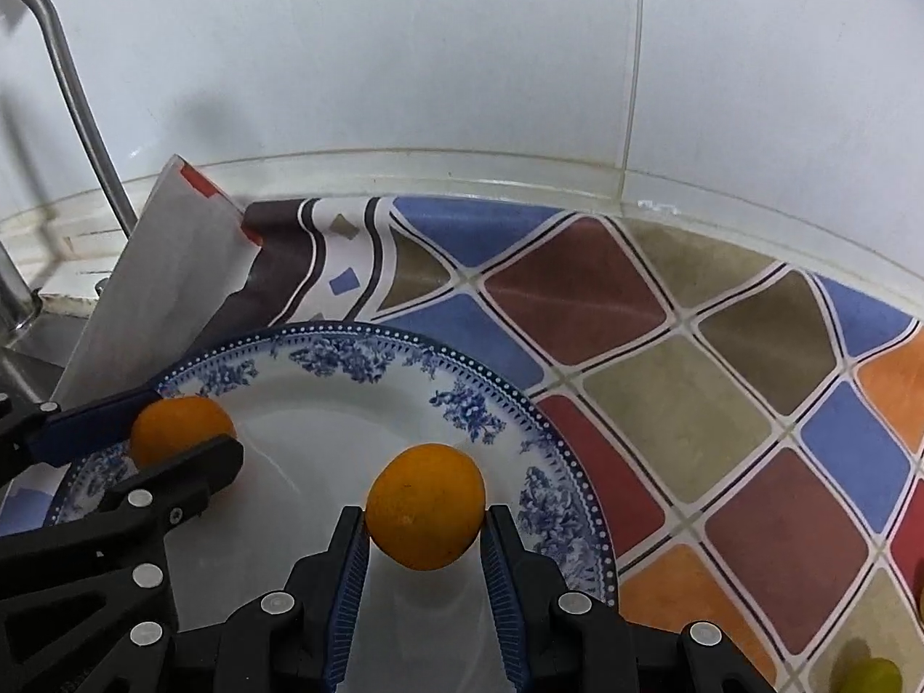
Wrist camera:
Input: How broad is the yellowish fruit seen at (427, 499)? Roughly is fine.
Output: 3 cm
